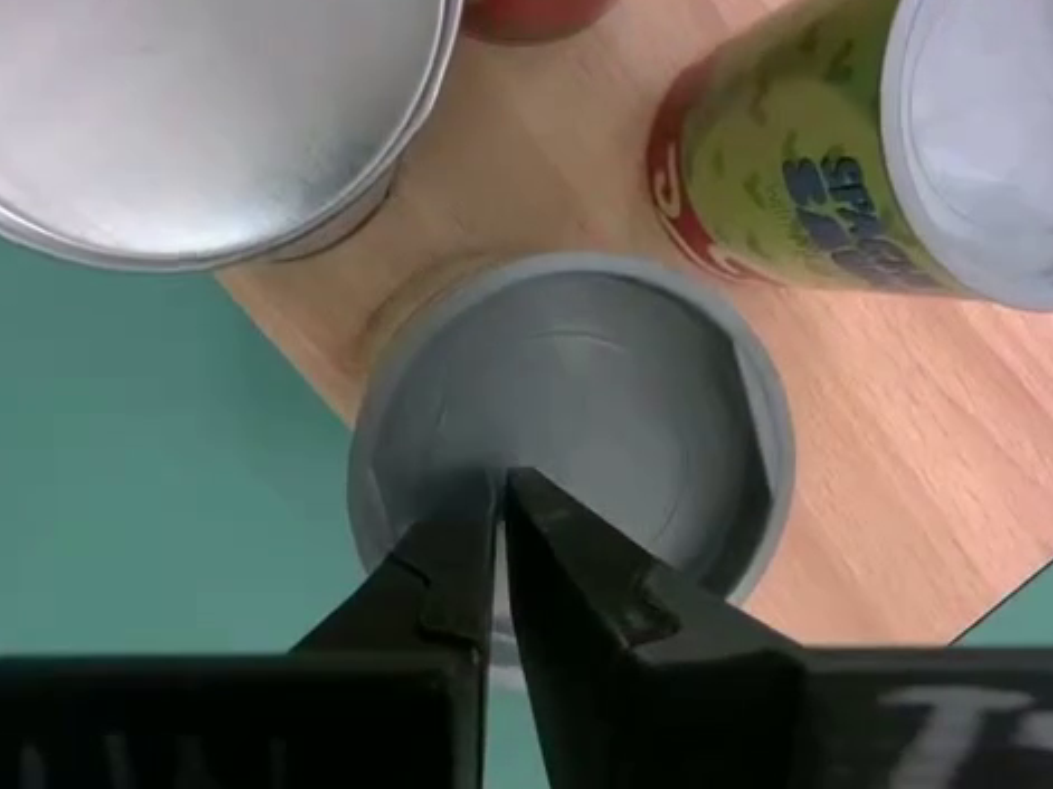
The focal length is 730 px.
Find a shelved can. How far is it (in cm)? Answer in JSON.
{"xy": [571, 441], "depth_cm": 12.1}
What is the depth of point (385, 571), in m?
0.073
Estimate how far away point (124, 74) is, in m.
0.080
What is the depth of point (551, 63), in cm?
17.6
